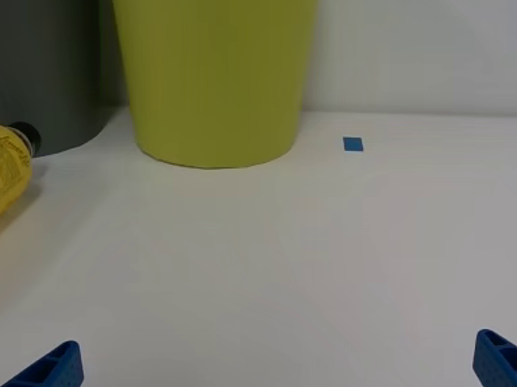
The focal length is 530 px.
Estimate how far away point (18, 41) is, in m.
0.42
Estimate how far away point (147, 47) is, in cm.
42.4
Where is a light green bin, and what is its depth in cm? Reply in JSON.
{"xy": [213, 0], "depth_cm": 39.2}
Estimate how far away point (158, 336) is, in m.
0.28
